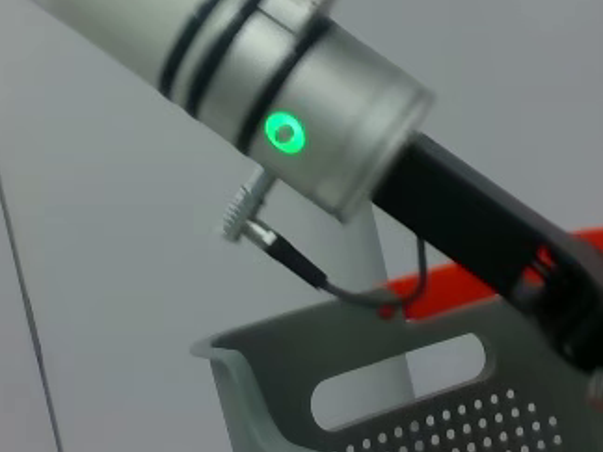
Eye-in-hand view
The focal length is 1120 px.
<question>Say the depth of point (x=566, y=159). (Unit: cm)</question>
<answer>66.8cm</answer>
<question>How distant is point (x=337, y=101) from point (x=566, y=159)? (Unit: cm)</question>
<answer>29.8cm</answer>
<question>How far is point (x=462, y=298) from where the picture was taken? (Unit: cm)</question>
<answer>61.2cm</answer>
